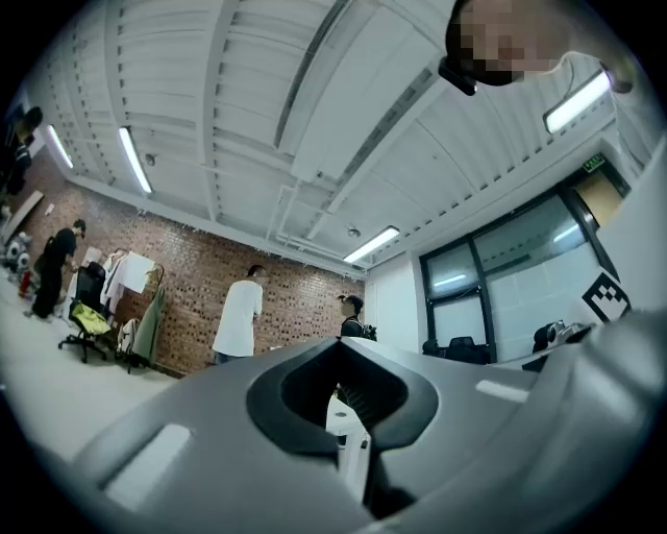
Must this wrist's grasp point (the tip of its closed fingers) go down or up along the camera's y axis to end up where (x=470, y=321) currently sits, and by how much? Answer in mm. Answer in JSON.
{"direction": "down", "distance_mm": 738}

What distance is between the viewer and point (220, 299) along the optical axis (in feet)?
6.77

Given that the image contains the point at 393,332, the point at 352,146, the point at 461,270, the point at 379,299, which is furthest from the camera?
the point at 379,299

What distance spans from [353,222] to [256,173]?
1579 millimetres

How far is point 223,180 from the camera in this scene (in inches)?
71.56

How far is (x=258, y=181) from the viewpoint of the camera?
1867mm

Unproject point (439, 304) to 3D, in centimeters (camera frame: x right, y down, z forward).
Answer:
(165.8, 63.0, 221.1)

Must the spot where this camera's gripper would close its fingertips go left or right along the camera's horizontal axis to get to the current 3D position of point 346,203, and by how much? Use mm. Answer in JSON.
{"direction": "right", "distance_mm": 146}

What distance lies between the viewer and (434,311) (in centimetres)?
225.4

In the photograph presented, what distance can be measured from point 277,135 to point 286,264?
82.29 inches

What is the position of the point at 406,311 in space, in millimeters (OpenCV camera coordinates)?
(1153, 755, 2357)

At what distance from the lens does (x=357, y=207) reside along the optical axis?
2164 millimetres

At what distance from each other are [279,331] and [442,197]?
3137mm

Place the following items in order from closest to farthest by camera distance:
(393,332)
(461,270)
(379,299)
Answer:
1. (461,270)
2. (393,332)
3. (379,299)

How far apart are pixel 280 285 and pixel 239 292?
1271 mm

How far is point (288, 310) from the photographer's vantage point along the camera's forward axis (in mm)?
2556

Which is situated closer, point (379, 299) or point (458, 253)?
point (458, 253)

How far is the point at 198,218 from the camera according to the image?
219.6 cm

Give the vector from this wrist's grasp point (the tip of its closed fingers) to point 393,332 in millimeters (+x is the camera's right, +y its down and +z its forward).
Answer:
(974, 1095, 2351)

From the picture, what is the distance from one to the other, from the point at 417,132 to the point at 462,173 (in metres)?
0.78

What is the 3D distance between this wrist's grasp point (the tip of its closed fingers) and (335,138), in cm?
149.3

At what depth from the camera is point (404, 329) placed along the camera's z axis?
89.83 inches

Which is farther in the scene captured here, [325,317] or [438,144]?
[325,317]

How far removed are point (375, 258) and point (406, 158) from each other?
212.8cm

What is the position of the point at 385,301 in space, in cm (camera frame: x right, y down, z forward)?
(93.1, 70.2, 283.9)

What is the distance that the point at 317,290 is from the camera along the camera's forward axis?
295.6 centimetres

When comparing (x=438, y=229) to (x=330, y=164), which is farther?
(x=438, y=229)
